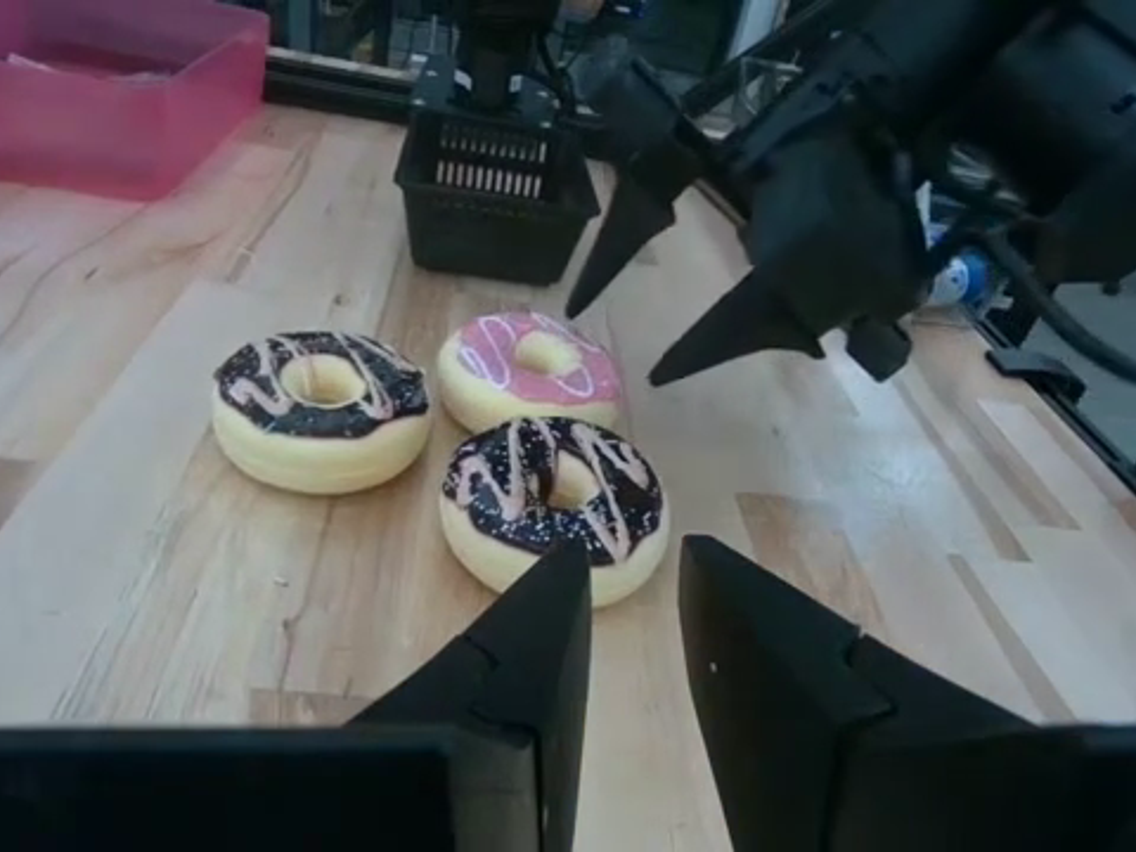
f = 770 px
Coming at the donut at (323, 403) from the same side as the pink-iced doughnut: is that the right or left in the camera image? Right
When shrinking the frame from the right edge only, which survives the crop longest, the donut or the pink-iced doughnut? The donut
